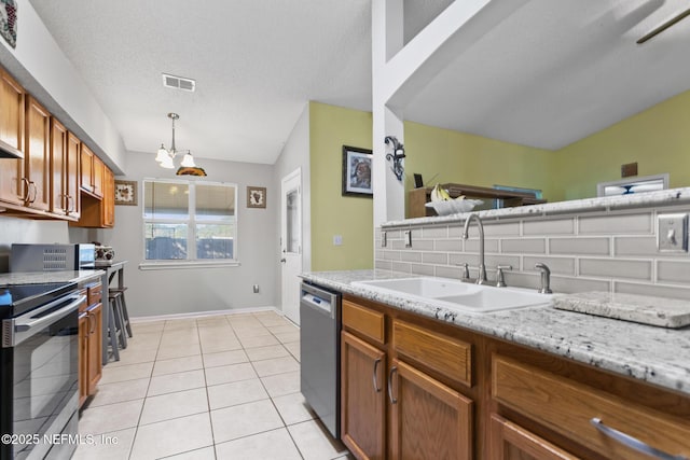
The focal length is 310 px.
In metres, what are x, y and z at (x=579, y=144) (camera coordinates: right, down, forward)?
(3.56, -1.29, 4.73)

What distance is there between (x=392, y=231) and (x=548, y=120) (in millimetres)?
3669

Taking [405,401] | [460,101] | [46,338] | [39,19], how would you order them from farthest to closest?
[460,101] → [39,19] → [46,338] → [405,401]

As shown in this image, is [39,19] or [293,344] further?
[293,344]

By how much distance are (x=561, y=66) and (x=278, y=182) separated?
3.85 meters

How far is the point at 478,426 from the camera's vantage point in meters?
0.82

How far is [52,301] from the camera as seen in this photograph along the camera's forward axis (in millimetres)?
1431

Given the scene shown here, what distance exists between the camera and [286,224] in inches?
178

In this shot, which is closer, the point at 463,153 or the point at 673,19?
the point at 673,19

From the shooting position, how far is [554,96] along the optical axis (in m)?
3.92

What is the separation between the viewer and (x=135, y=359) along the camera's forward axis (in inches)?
119

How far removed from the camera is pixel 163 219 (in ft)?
15.1

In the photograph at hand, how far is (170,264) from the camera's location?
4566 mm

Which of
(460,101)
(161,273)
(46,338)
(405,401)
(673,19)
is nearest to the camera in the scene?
(405,401)

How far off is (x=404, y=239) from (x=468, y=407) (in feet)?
4.11

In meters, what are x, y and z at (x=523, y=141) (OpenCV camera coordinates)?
(2.75, -1.36, 4.80)

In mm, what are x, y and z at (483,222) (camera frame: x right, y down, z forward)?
(643, -35, 1446)

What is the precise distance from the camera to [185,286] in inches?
183

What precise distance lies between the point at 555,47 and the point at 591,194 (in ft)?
7.65

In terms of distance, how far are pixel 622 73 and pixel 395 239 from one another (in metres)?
3.73

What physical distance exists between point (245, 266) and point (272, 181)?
1462 millimetres

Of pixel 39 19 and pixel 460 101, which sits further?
pixel 460 101

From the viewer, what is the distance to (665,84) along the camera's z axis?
12.1 feet
